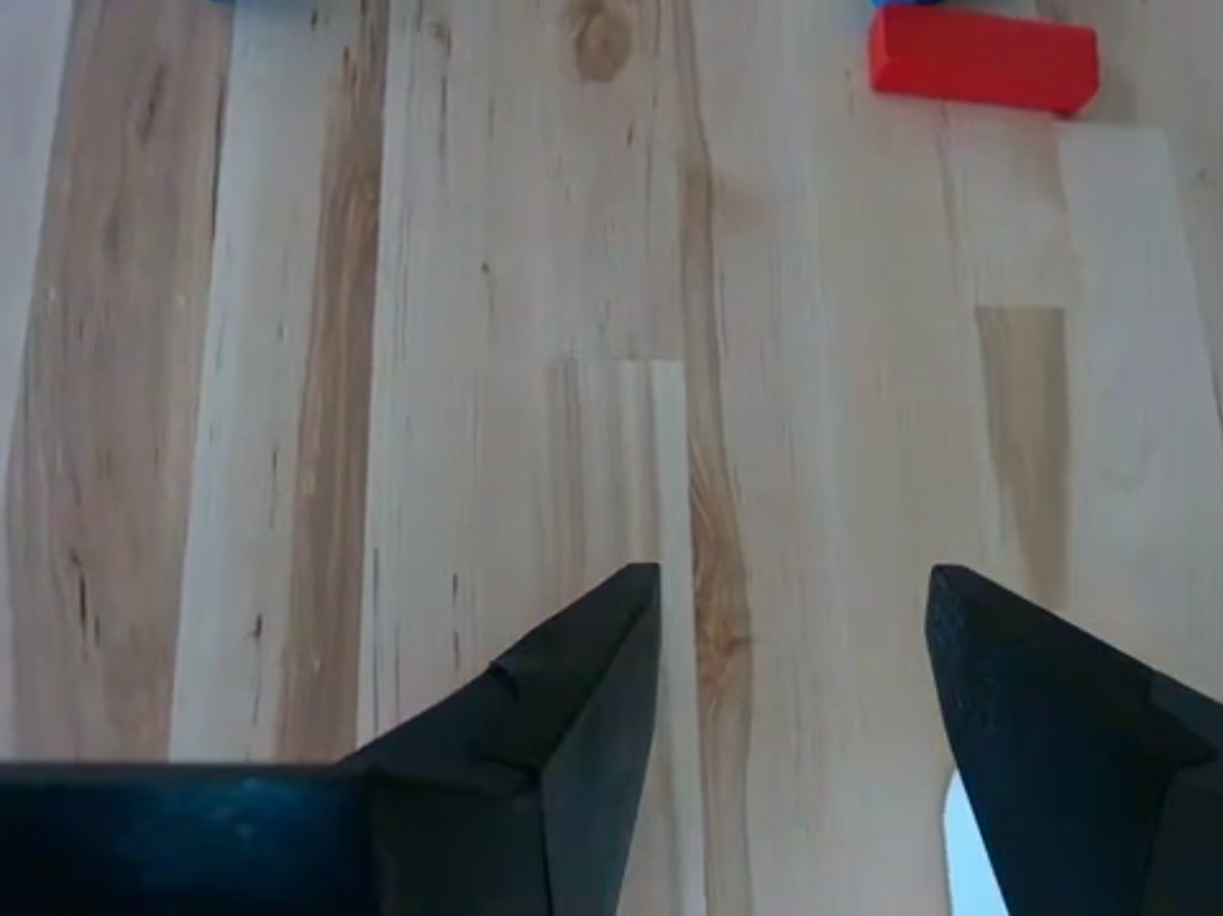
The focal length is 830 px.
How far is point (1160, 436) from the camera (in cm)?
26.9
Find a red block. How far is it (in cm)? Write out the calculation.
Position in the image: (950, 55)
Endpoints: (871, 45), (1097, 72)
Apparent span = sqrt((1097 - 871)^2 + (72 - 45)^2) = 228 px
Physical span: about 7.9 cm
Distance = focal length * physical span / apparent span = 830 * 7.9 / 228 = 28.8 cm
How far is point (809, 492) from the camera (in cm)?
24.6
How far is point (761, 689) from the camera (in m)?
0.23
